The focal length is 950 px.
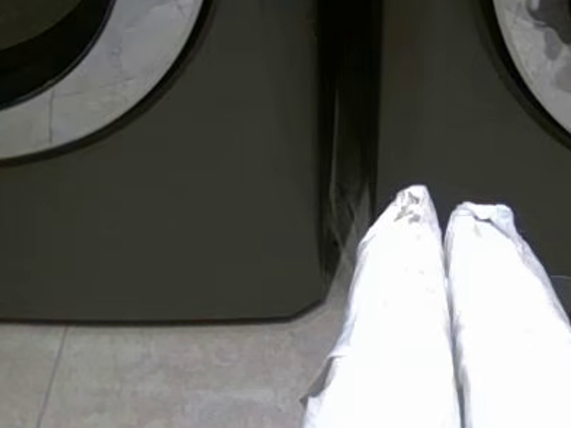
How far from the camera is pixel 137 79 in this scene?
808 mm

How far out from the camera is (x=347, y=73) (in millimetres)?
905

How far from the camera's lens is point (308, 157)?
91.7cm

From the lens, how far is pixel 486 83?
2.558 feet

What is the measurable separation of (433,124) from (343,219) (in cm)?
23.5

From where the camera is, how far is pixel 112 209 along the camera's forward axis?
94.7cm

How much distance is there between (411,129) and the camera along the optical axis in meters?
0.839

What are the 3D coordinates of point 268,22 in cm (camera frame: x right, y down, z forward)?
(-1.3, -15.1, 77.6)

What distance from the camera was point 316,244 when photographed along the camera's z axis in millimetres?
1017

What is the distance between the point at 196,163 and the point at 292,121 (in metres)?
0.100

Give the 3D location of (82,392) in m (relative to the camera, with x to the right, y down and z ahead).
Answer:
(-0.228, 0.202, 1.074)

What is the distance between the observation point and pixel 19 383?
108.4cm

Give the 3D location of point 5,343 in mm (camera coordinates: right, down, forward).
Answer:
(-324, 152, 1118)

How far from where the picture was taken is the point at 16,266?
102.8cm
